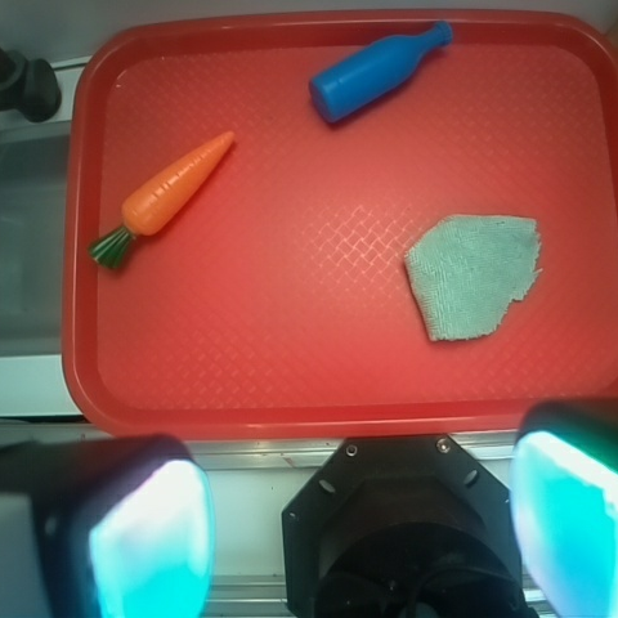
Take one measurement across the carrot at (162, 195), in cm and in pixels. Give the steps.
Real span ≈ 12.3 cm
Edges: (96, 262), (225, 133)
Apparent span = sqrt((225 - 96)^2 + (262 - 133)^2) = 182 px
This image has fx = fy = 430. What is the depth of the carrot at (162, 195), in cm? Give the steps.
Depth = focal length * real span / apparent span = 430 * 12.3 / 182 = 29.1 cm
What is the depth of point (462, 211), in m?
0.30
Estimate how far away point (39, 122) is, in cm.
30.0
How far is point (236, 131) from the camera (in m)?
0.30
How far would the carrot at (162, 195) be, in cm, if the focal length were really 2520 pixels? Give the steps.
Depth = focal length * real span / apparent span = 2520 * 12.3 / 182 = 170.3 cm
